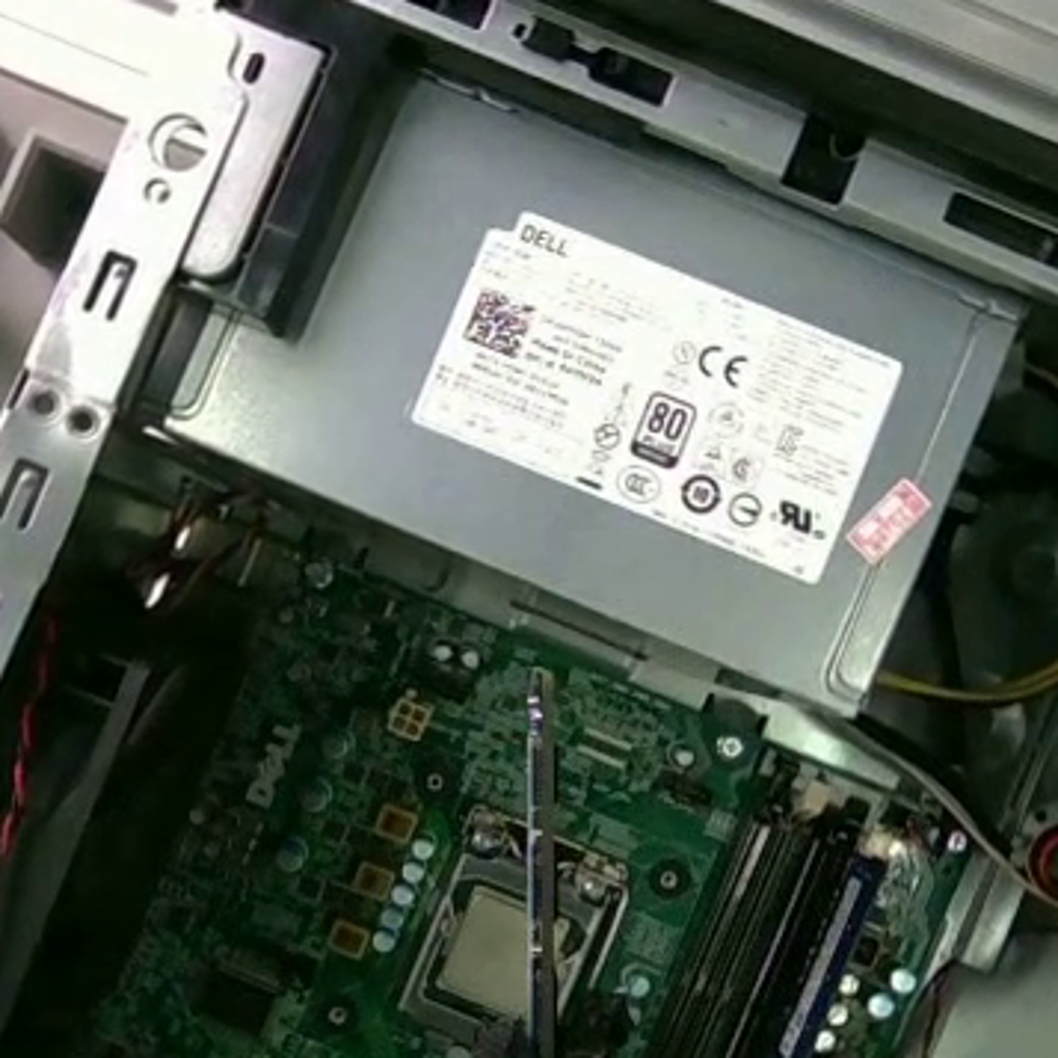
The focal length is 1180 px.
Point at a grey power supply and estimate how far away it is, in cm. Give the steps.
Location: (626, 410)
Edge pixels: (340, 259), (938, 512)
Span in pixels = √((938 − 340)² + (512 − 259)²) = 649 px
Actual span ≈ 11.5 cm
Distance from the camera = focal length × actual span / span in pixels = 1180 × 11.5 / 649 = 20.9 cm
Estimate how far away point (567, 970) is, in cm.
34.2
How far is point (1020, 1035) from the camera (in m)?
0.361
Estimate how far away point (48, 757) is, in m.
0.207
